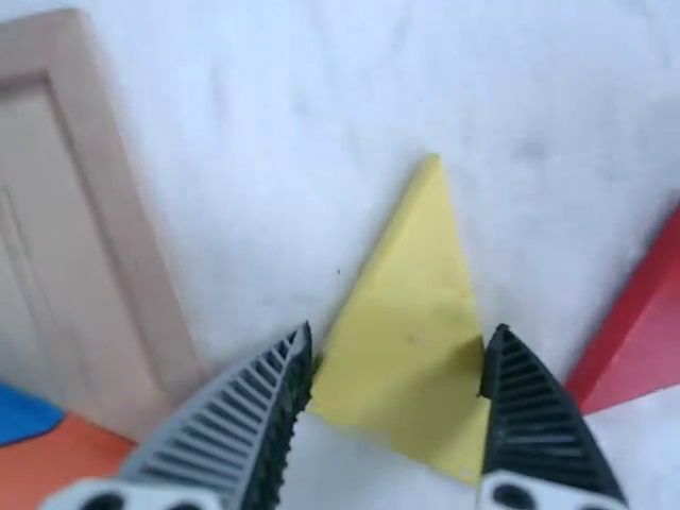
What's the depth of the yellow triangle located at <409, 352> in this frame? 11.7cm.
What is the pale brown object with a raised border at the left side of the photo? It appears to be a wooden tray or frame.
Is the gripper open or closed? Partly open, around a yellow piece
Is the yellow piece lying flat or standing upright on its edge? Lying flat
The yellow triangle located at <409, 352> to the spot at <68, 231>, how far? 8.5cm.
